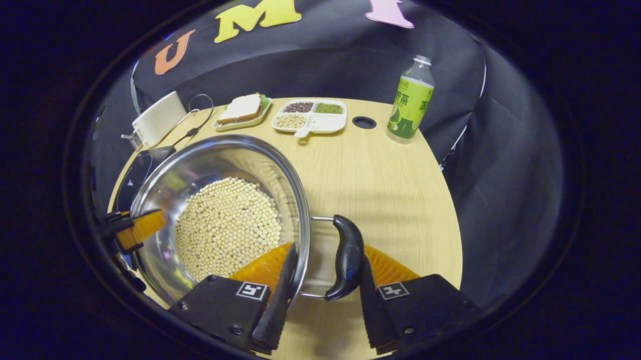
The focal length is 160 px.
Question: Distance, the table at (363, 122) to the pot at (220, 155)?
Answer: They're about 30.6 cm apart.

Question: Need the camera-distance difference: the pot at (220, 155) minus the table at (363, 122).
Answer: Approximately -14.9 cm.

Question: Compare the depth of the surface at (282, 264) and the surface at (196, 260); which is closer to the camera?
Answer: The surface at (282, 264) is closer.

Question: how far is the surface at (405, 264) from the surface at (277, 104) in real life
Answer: About 51.8 cm.

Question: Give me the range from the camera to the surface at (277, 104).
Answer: Approximately 41.3 cm.

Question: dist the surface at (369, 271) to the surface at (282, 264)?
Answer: roughly 6.0 cm

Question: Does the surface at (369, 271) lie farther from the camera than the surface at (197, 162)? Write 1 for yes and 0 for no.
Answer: 0

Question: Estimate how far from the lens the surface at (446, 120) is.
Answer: The depth is 49.4 cm.

